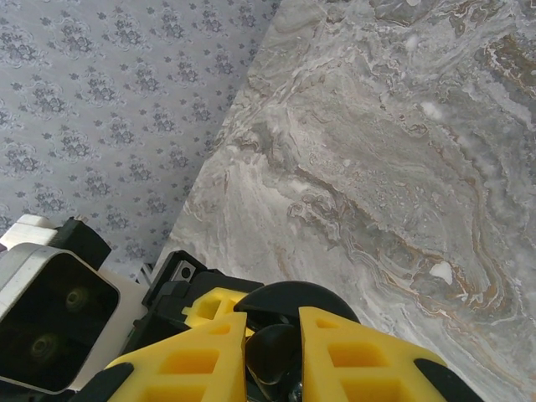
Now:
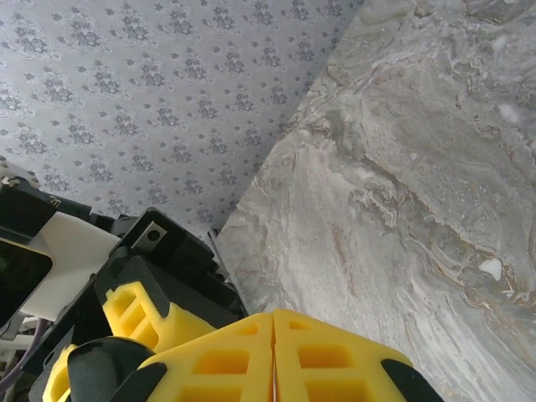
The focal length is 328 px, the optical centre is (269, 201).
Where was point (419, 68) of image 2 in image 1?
[339, 72]
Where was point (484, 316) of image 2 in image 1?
[443, 325]
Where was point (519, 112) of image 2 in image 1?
[441, 109]
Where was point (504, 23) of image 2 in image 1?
[412, 24]
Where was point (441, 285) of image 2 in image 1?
[395, 297]
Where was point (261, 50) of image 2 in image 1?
[176, 65]
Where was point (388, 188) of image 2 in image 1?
[326, 199]
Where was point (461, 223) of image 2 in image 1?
[404, 227]
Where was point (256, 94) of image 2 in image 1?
[176, 112]
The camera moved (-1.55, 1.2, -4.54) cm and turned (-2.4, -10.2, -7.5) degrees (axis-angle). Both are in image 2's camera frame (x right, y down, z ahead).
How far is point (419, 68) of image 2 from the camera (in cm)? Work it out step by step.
Same point in image 1: (339, 72)
Lens distortion: small
With the camera's turn undone = (339, 72) rotated by (2.4, 10.2, 7.5) degrees = (424, 62)
Disparity in y = 62 - 68 = -6 px, too small to triangulate
Depth by eye ≈ 50.1 cm
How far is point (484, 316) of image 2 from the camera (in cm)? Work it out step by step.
Same point in image 1: (443, 325)
Lens distortion: small
With the camera's turn undone = (443, 325) rotated by (2.4, 10.2, 7.5) degrees = (503, 351)
Disparity in y = 351 - 316 = 35 px
Pixels from centre = 351 - 201 = 150 px
Depth = (focal length * move down - pixels from centre * move ahead) / disparity = (328 * 1.2 - 150 * (-4.54)) / 35 = (393.6 - (-681)) / 35 = 1074.6 / 35 = 30.7 cm
